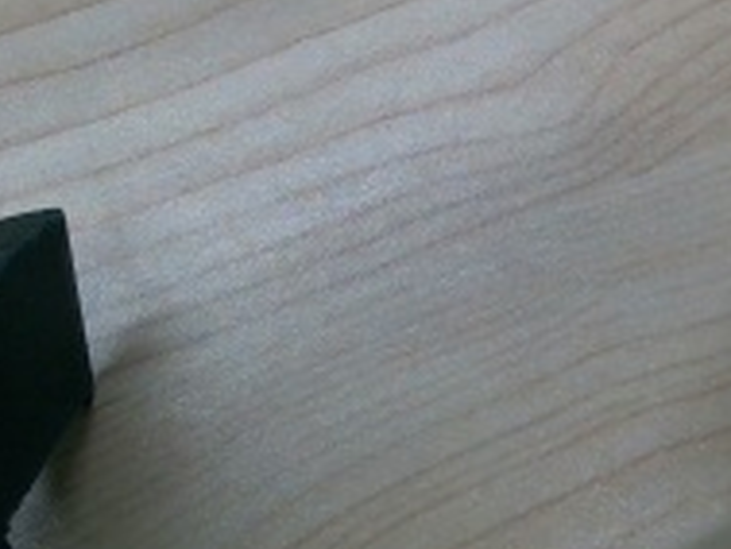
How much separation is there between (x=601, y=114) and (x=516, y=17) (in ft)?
0.063

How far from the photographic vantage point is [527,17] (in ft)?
0.383

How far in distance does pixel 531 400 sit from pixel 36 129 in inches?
2.87

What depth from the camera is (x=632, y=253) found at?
0.337ft

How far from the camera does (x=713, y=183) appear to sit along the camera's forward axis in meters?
0.106

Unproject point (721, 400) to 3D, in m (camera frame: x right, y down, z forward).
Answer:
(0.042, 0.015, 0.095)

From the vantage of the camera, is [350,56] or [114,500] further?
[350,56]

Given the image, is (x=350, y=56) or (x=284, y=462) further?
(x=350, y=56)

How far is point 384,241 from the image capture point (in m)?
0.105

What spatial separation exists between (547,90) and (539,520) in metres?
0.056

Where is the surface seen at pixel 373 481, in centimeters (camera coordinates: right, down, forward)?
(0.1, 2.3, 9.4)

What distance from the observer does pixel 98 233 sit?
0.350 ft

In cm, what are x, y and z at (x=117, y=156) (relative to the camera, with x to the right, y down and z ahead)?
(-3.2, -1.5, 11.1)

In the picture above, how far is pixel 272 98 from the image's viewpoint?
113 mm

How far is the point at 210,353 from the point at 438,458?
0.029 meters

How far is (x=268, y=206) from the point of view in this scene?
10.7 centimetres

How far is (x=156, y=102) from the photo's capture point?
0.373 ft

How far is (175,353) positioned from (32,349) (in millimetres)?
24

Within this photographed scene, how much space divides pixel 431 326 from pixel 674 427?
0.030m

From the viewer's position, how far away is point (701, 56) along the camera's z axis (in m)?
0.113
